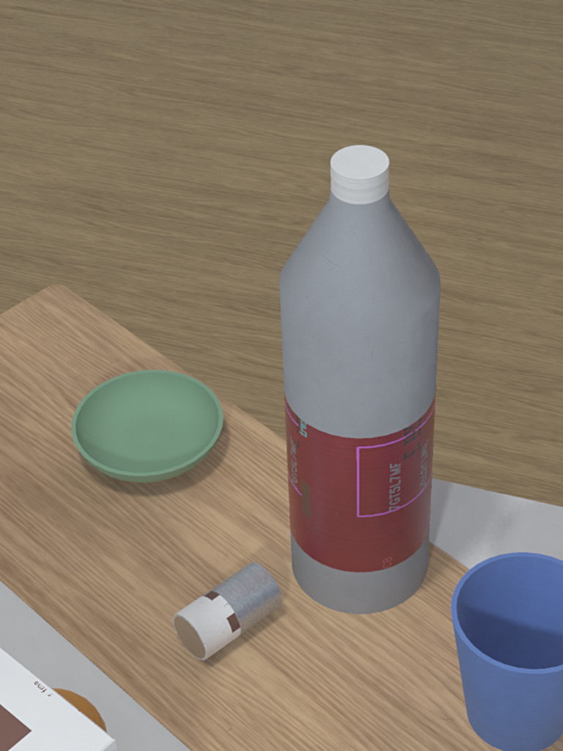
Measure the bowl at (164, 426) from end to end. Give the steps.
Actual size: about 10.3 cm
Endpoints: (71, 426), (221, 426)
Apparent size = 221 - 71 = 150 px
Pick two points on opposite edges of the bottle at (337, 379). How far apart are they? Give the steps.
Actual size: about 8.5 cm
Endpoints: (284, 379), (435, 379)
Apparent size = 435 - 284 = 151 px
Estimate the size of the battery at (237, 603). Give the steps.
Actual size: about 6.7 cm
Endpoints: (182, 642), (273, 579)
Apparent size = sqrt((273 - 182)^2 + (642 - 579)^2) = 111 px
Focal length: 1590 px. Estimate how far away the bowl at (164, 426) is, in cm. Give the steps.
Depth = focal length * actual size / apparent size = 1590 * 10.3 / 150 = 109.2 cm
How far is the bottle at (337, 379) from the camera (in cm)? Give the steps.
Depth = focal length * actual size / apparent size = 1590 * 8.5 / 151 = 89.5 cm
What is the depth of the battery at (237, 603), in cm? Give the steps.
Depth = focal length * actual size / apparent size = 1590 * 6.7 / 111 = 96.0 cm
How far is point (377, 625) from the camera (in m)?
0.99
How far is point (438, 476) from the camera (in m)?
2.10
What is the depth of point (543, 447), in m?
2.14
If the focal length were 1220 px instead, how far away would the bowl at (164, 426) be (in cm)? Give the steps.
Depth = focal length * actual size / apparent size = 1220 * 10.3 / 150 = 83.8 cm
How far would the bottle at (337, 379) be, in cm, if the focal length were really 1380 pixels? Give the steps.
Depth = focal length * actual size / apparent size = 1380 * 8.5 / 151 = 77.7 cm
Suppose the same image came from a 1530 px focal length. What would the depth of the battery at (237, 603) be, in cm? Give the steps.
Depth = focal length * actual size / apparent size = 1530 * 6.7 / 111 = 92.4 cm
